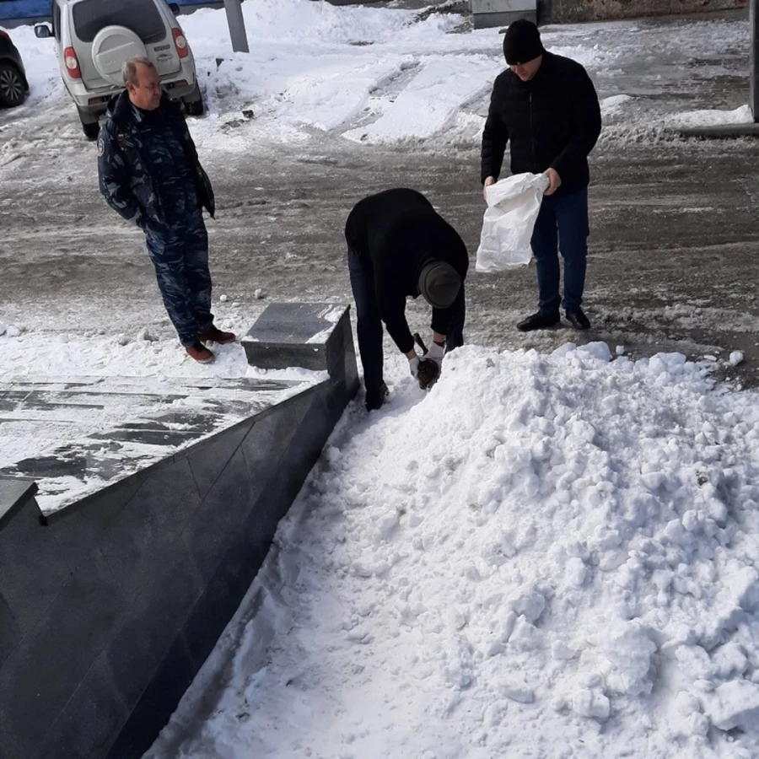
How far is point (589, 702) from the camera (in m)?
2.893
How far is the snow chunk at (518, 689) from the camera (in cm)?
303.7
